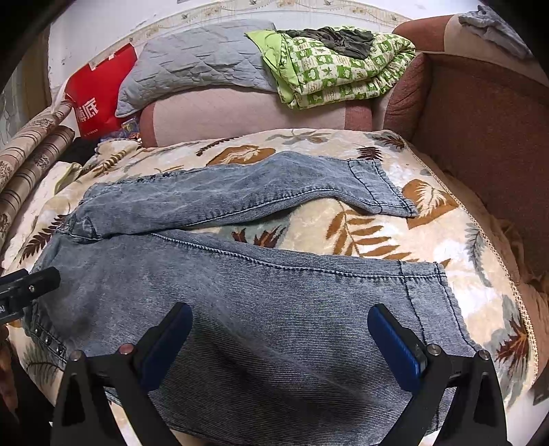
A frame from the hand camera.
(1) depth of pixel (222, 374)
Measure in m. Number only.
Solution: 0.119
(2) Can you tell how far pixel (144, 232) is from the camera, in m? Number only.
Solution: 0.237
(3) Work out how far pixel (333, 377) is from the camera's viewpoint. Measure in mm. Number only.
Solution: 117
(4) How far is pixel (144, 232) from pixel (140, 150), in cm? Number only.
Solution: 52.4
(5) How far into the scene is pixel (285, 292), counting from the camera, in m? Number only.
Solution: 0.172
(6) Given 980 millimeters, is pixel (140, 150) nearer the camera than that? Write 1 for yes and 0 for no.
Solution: 1
